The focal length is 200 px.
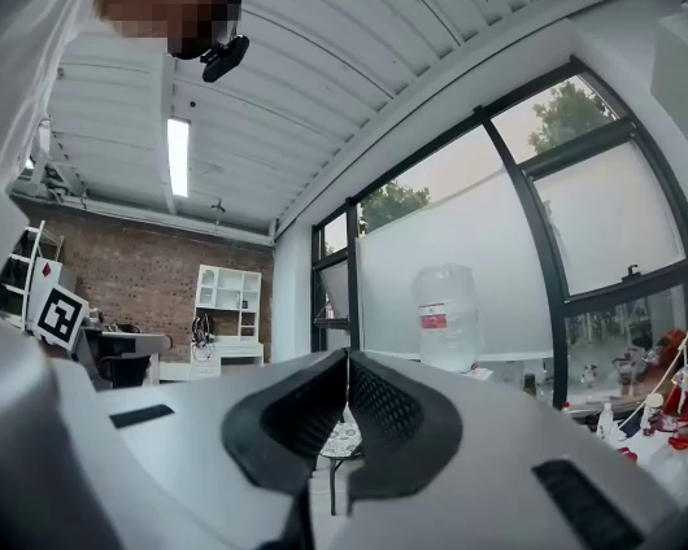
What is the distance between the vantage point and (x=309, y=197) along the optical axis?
8.117 feet

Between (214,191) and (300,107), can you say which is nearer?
(300,107)

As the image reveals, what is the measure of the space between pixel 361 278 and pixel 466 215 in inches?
48.49

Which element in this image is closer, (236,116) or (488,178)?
(488,178)

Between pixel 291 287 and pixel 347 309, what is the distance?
95.3cm

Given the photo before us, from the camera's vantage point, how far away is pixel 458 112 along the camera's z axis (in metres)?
1.10

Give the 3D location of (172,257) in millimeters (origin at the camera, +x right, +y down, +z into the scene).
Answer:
(-2809, -223, 2612)

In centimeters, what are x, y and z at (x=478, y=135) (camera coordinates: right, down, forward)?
(106.7, -108.9, 112.1)

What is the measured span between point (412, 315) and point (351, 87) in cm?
199.0

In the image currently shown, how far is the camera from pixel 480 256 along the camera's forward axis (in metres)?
1.13

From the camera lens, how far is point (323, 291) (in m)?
2.83

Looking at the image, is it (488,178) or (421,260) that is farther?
(421,260)

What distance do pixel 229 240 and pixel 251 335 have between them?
172.3cm

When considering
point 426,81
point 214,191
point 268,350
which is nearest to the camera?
point 426,81

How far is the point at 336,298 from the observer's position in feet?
8.37

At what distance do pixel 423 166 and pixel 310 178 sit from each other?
1.45 m

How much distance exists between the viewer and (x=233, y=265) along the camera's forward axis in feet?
10.59

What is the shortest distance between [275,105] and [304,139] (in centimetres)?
47.1

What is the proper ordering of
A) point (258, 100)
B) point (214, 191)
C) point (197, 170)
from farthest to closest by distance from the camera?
point (214, 191)
point (197, 170)
point (258, 100)

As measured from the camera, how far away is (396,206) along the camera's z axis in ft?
5.98

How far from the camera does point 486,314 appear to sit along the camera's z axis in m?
1.08

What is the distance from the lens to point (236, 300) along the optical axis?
299.0 centimetres

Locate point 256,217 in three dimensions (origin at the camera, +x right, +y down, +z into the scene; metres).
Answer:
(-1.581, -1.013, 3.251)
